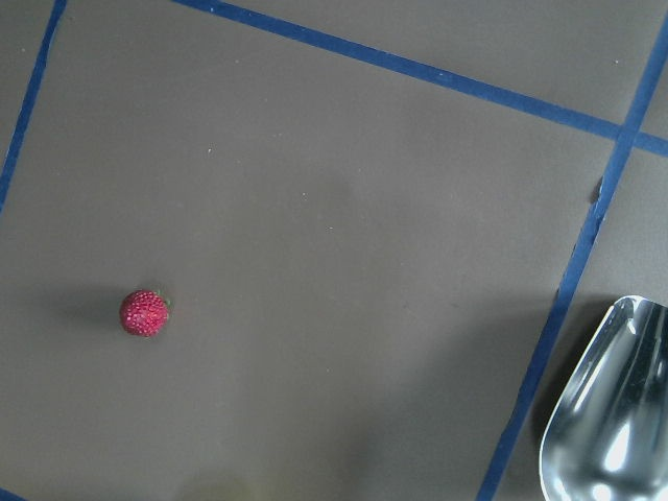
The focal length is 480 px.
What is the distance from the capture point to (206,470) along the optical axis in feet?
1.130

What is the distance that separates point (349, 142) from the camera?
0.323m

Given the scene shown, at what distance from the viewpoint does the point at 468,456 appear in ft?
1.052

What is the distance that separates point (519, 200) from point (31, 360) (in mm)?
366

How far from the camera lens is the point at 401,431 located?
32.6 centimetres

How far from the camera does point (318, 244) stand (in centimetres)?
32.9

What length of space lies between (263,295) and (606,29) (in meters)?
0.279

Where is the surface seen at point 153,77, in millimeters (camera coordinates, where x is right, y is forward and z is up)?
(-128, 339, 120)

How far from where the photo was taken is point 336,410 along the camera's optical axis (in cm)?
33.1

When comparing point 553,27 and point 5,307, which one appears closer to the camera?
point 553,27

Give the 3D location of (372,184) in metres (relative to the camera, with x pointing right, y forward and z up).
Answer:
(0.025, 0.322, 0.043)

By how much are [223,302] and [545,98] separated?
25.2cm

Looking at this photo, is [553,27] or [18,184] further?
[18,184]

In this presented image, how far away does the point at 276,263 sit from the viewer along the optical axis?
0.333 m

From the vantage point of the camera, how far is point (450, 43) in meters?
0.313

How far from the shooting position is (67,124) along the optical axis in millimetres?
349

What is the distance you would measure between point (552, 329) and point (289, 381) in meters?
0.178

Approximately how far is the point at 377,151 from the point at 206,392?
206 mm

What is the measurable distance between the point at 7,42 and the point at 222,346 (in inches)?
10.78

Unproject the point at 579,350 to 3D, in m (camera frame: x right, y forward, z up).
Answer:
(0.157, 0.309, -0.065)

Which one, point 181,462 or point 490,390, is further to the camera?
point 181,462
